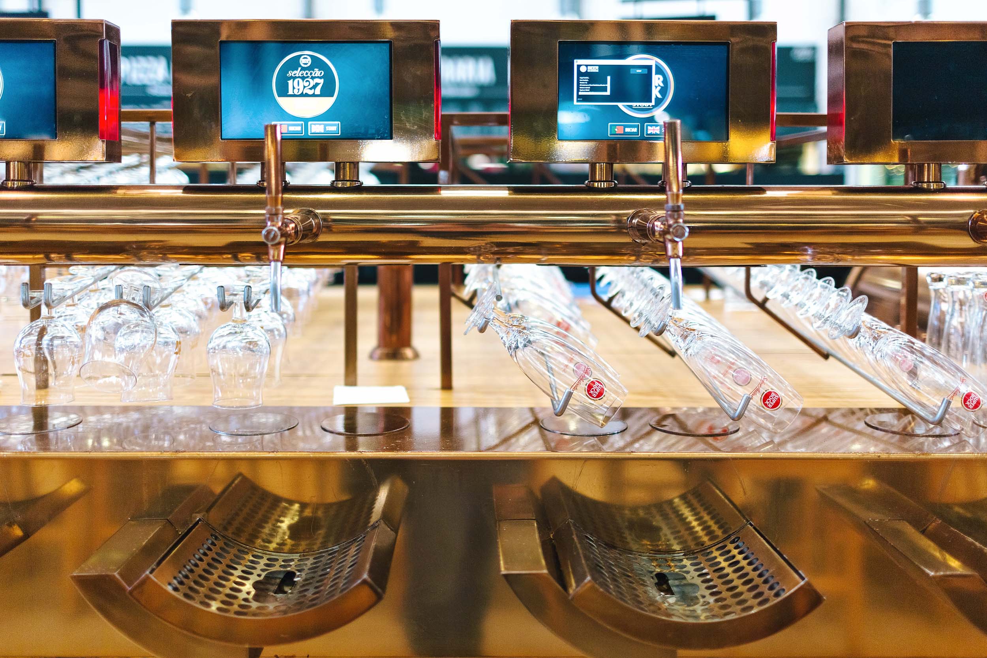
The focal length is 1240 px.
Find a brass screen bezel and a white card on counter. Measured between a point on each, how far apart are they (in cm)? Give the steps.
Brass screen bezel: pixel (546, 90), depth ~ 135.5 cm
White card on counter: pixel (369, 394), depth ~ 163.4 cm
Gap across the image ~ 41.3 cm
Depth gap = 163.4 - 135.5 = 27.9 cm
Distance = sqrt(gap across the image**2 + depth gap**2) = sqrt(41.3**2 + 27.9**2) = 49.8 cm
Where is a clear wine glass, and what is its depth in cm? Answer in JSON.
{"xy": [238, 362], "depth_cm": 147.5}
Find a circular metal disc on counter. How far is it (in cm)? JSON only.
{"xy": [906, 424], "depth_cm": 145.1}
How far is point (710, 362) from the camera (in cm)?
140.9
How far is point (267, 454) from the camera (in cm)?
134.0
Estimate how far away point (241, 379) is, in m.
1.497
